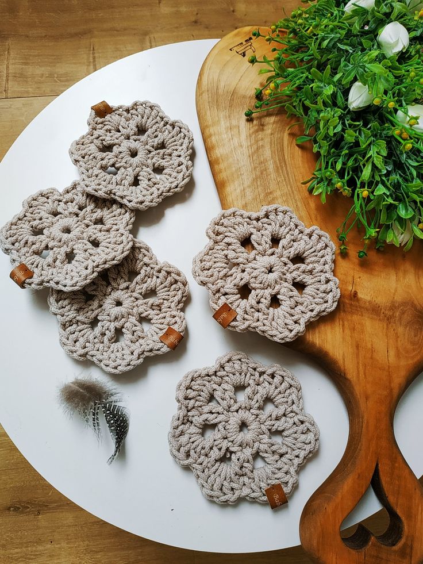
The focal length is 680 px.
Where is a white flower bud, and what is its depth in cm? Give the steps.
Pixel: (393, 38)
Endpoints: (387, 56), (399, 23)
Span in the image = √((399 − 387)² + (56 − 23)²) = 35 px
Physical span ≈ 2.7 cm
Distance from the camera = focal length × physical span / span in the image = 680 × 2.7 / 35 = 52.5 cm
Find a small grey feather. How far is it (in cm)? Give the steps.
Pixel: (91, 407)
Endpoints: (69, 382), (126, 437)
Span in the image = √((126 − 69)² + (437 − 382)²) = 79 px
Physical span ≈ 6.3 cm
Distance from the camera = focal length × physical span / span in the image = 680 × 6.3 / 79 = 54.2 cm
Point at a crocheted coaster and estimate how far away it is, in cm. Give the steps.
Pixel: (242, 428)
Endpoints: (199, 369), (288, 494)
Span in the image = √((288 − 199)² + (494 − 369)²) = 153 px
Physical span ≈ 12.1 cm
Distance from the camera = focal length × physical span / span in the image = 680 × 12.1 / 153 = 53.8 cm
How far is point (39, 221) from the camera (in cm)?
56.4
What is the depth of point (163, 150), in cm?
58.6
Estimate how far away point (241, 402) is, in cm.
54.4
